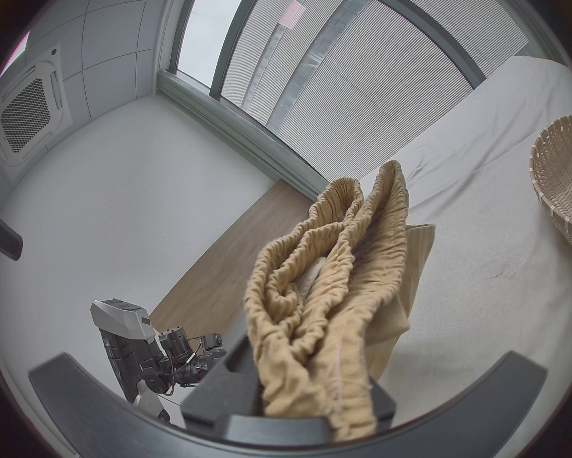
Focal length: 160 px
### In the actual world, the spot at (413, 338) is how far from the spot at (346, 155)?
approximately 1240mm

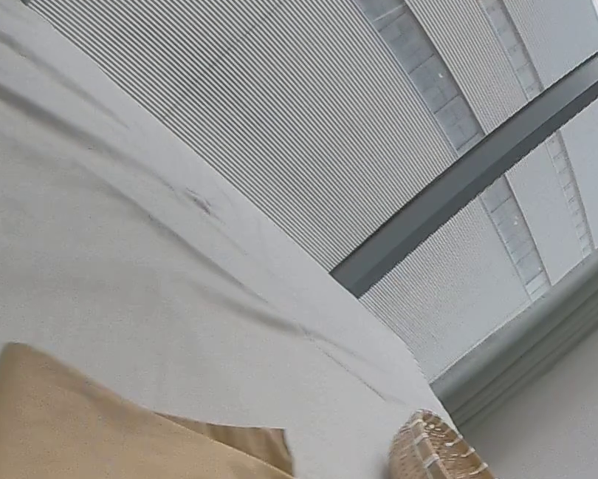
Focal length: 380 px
### In the actual world, the spot at (571, 170) is how far from the spot at (147, 100)?
approximately 1551mm

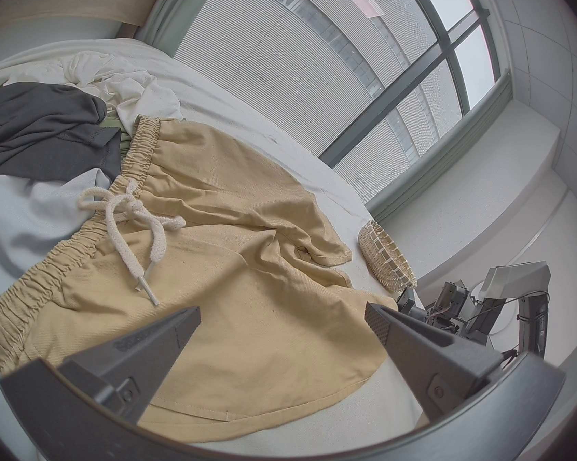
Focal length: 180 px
### In the actual world, the spot at (143, 243) is how far from the spot at (275, 260)?
approximately 147mm

